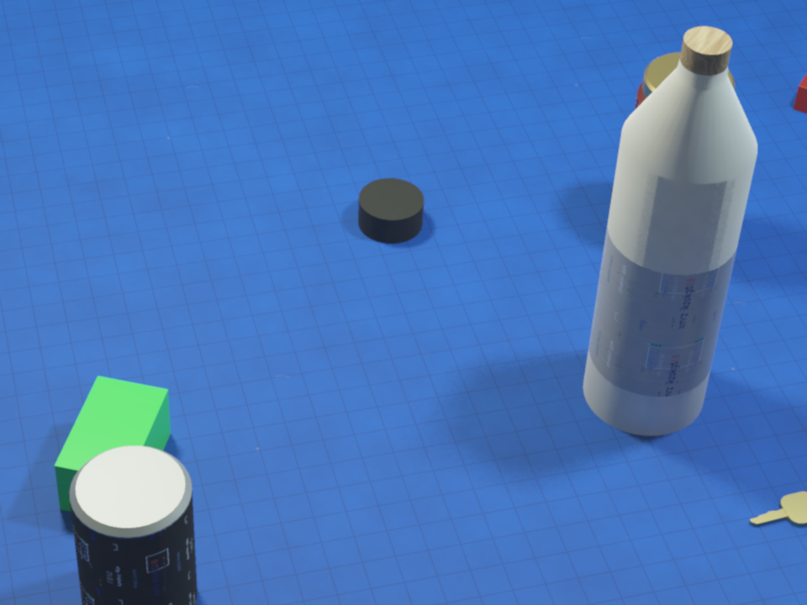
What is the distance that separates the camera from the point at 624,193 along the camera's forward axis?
1233 mm

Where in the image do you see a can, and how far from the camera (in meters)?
(134, 528), 1.129 meters

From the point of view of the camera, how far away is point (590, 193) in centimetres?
154.8

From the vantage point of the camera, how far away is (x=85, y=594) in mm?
1190

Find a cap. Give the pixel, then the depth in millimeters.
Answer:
[390,210], 1484 millimeters

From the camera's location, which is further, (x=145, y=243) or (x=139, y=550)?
(x=145, y=243)

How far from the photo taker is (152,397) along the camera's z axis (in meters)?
1.30

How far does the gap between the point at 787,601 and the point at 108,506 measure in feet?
1.47

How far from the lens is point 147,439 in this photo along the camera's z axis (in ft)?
4.18

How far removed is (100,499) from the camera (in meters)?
1.14

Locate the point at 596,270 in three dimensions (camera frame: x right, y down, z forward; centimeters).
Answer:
(15.1, -2.5, 148.0)

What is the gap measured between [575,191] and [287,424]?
35.1cm

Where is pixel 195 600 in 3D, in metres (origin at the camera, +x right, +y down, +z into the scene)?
(-0.134, 0.191, 1.218)

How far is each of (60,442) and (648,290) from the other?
421mm

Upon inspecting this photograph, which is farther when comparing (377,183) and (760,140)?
(760,140)

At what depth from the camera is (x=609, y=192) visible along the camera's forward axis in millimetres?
1551

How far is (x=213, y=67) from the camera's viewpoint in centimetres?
165.3

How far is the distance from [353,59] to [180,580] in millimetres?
633

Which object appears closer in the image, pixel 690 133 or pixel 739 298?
pixel 690 133
